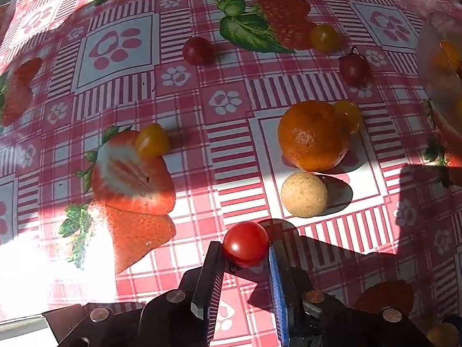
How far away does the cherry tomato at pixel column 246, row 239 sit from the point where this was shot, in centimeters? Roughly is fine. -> 11cm
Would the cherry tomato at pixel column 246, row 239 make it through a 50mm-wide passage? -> yep
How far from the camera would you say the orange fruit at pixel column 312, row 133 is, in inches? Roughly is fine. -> 5in
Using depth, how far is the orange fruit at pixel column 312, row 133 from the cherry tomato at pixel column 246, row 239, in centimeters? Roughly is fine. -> 6cm
